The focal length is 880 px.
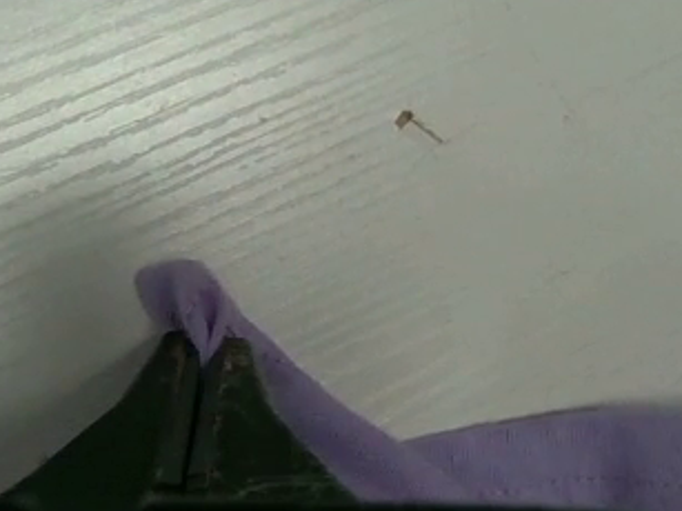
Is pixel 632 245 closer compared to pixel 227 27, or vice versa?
pixel 227 27

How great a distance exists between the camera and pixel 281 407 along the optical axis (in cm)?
15.2

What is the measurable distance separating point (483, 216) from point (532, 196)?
0.42 inches

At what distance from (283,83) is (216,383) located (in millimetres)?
60

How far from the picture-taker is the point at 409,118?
0.161 meters

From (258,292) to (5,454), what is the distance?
0.167ft

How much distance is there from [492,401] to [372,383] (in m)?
0.024

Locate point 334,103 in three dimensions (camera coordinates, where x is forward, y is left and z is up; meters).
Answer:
(0.156, 0.002, 0.027)

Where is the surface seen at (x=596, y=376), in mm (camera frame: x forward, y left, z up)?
(174, -49, -23)

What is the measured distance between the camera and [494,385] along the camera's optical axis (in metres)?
0.167

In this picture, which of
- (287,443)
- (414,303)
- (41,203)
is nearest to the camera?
(287,443)

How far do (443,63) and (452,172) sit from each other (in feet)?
0.065

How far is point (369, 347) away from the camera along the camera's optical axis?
0.159m

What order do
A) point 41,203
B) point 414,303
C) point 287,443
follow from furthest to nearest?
point 414,303, point 41,203, point 287,443

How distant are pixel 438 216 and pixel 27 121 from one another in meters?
0.075

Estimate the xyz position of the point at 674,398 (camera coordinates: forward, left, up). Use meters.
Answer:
(0.179, -0.065, -0.028)

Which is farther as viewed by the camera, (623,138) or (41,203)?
(623,138)

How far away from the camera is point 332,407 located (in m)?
0.155

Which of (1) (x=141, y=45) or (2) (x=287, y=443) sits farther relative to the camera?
(1) (x=141, y=45)

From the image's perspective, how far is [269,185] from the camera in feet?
0.502

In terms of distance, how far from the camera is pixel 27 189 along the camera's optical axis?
0.460ft

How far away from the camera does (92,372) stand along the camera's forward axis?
0.144 meters

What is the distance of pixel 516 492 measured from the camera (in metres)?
0.168
